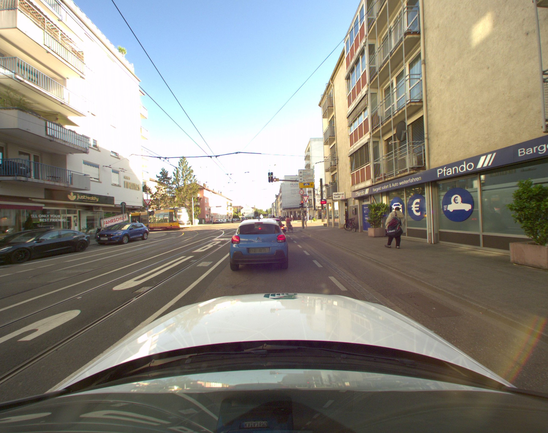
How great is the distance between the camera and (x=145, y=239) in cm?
1798

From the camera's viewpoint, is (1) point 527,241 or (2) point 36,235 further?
(2) point 36,235

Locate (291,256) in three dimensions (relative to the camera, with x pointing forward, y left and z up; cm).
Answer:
(787, -54, -155)

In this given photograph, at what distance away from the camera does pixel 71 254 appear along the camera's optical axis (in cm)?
1141

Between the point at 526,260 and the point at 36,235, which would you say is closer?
the point at 526,260

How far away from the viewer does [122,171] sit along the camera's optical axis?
19.8 metres

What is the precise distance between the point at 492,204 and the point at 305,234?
38.0 feet

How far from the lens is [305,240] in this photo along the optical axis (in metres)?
13.1

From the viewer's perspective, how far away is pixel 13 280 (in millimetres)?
5760

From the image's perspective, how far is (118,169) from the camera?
20.6 m

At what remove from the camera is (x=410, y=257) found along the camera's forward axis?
20.4 feet

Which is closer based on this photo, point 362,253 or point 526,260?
point 526,260

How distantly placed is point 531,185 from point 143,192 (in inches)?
1135

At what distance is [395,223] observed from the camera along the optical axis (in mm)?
7532

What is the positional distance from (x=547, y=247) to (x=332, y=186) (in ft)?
50.0

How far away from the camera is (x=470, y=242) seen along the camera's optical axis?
22.3 ft

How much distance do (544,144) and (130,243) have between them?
67.3 feet

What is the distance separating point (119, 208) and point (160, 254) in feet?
60.6

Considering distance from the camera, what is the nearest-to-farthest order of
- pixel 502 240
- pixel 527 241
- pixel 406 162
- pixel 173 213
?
pixel 527 241 → pixel 502 240 → pixel 406 162 → pixel 173 213

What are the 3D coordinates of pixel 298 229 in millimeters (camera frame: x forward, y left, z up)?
(24099, -2410, -1591)

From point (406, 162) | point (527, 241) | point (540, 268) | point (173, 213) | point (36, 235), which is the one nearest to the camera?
point (540, 268)

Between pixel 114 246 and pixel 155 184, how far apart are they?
62.1m

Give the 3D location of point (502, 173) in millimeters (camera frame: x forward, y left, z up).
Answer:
(7247, -7950, 1476)
